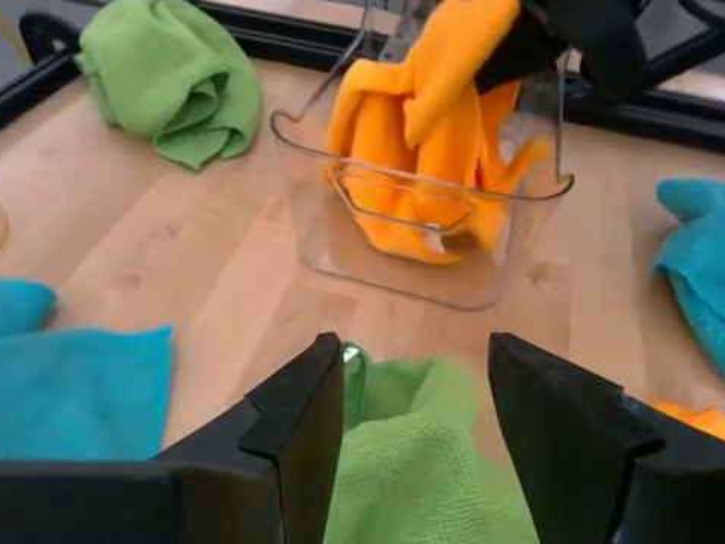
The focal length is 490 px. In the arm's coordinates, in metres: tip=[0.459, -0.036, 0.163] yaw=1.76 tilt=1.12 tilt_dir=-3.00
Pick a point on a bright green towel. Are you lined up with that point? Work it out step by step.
Bright green towel: pixel (432, 452)
Spot straight below the gripper: (372, 499)
Error right in the image ≈ 0.020 m
Error up in the image ≈ 0.013 m
Image right, in the arm's axes = (cos(yaw), sin(yaw)) = (cos(1.76), sin(1.76)) = (-0.188, 0.982)
Image up, in the arm's axes = (-sin(yaw), cos(yaw)) = (-0.982, -0.188)
Move = error right × image right + error up × image up = 0.020 × (-0.188, 0.982) + 0.013 × (-0.982, -0.188) = (-0.017, 0.017) m
Goal = tip + move = (0.459, -0.036) + (-0.017, 0.017) = (0.442, -0.019) m
Distance to move = √((-0.017)² + 0.017²) = 0.024 m
Lined up (within 0.02 m)? 0.024 ≥ 0.02, so no
